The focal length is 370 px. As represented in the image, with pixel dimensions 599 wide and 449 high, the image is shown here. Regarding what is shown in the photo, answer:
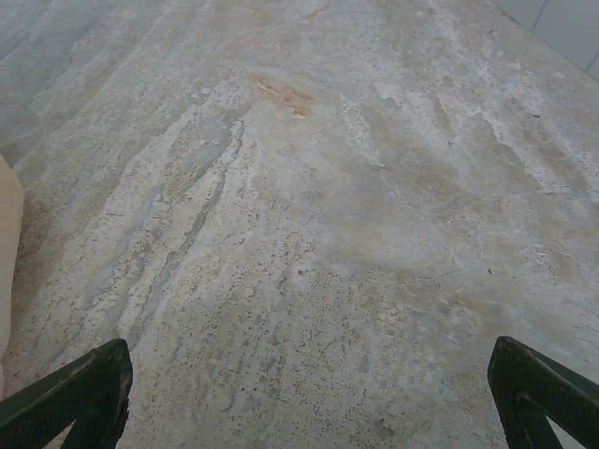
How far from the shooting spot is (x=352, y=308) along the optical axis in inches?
5.49

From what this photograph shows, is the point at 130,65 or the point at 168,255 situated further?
the point at 130,65

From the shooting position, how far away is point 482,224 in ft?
0.522

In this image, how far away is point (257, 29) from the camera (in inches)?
10.69

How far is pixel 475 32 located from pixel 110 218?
0.264 m

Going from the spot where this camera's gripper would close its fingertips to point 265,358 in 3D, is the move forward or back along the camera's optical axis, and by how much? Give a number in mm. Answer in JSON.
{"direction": "forward", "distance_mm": 35}

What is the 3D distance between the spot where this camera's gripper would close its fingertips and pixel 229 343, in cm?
4.9

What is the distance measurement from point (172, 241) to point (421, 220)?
0.362 feet

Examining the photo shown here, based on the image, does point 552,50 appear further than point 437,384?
Yes

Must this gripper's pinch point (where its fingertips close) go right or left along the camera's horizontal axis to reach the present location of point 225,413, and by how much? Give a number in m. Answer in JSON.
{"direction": "left", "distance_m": 0.028}

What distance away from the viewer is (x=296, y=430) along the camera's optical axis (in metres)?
0.116

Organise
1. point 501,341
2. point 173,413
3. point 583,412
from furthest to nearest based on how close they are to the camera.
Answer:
point 173,413 → point 501,341 → point 583,412

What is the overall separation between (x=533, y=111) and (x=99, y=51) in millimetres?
290

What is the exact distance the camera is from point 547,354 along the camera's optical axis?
0.414 ft

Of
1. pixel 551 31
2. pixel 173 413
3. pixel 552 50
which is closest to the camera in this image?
pixel 173 413

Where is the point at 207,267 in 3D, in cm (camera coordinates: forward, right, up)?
(15.3, -4.0, -1.8)

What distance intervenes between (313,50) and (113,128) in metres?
0.138

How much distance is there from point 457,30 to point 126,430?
0.979ft

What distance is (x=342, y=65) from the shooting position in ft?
0.778

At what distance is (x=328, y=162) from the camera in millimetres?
186

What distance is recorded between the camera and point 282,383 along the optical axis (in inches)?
4.91

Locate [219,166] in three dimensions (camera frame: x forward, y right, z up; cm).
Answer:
(18.8, -4.3, 3.0)

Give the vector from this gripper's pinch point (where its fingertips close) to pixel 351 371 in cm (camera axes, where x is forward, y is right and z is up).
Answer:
(3.1, 1.5, -1.6)

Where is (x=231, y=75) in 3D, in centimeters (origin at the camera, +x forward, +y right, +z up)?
(23.7, -4.6, 9.7)

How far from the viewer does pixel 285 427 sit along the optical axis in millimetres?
117

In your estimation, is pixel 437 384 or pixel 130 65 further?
pixel 130 65

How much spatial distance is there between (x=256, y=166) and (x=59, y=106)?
143 millimetres
